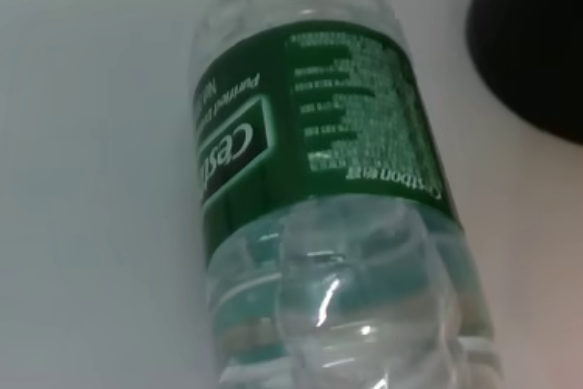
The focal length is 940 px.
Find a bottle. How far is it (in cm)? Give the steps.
Location: (358, 361)
Edge pixels: (208, 265), (461, 230)
Size in pixels = sqrt((461 - 208)^2 + (265 - 230)^2) = 255 px
True size ≈ 5.8 cm
Distance from the camera = focal length * true size / size in pixels = 940 * 5.8 / 255 = 21.4 cm
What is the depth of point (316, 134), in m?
0.22
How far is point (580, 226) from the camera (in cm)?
26.7
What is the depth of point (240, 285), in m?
0.21
